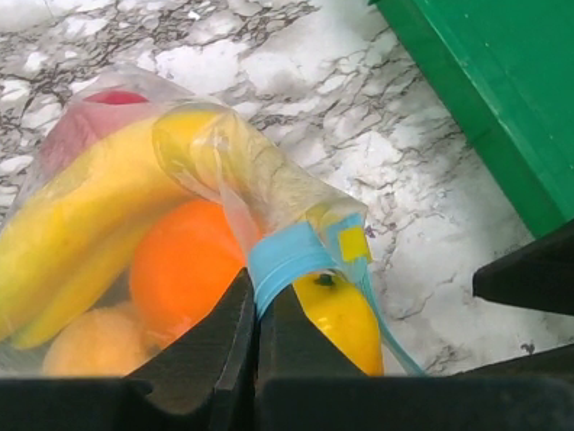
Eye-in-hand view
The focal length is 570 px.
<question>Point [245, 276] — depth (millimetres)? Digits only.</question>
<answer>137</answer>
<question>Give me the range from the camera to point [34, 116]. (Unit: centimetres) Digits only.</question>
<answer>37.2</answer>
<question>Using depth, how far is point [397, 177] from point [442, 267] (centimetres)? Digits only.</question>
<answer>7.0</answer>
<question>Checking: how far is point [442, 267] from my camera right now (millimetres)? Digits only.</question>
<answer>392</answer>
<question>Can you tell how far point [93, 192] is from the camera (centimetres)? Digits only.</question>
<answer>23.1</answer>
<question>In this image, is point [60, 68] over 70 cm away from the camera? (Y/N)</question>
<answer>N</answer>
